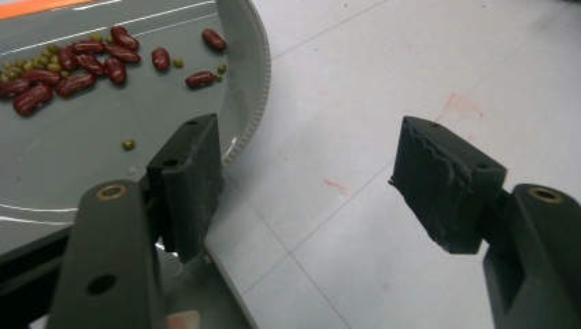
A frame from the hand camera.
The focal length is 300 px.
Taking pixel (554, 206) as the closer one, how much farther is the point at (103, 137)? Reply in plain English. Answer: Around 7.6 cm deeper.
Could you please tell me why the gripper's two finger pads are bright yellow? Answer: They're actually black, not yellow.
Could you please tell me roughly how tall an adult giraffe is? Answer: An adult giraffe is roughly 5 metres tall.
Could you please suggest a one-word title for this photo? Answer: Legumes
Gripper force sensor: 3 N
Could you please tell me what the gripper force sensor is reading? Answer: The gripper force sensor is reading 3 N.
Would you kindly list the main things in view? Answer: Red beans, small green beans, tray-like container, gripper fingers
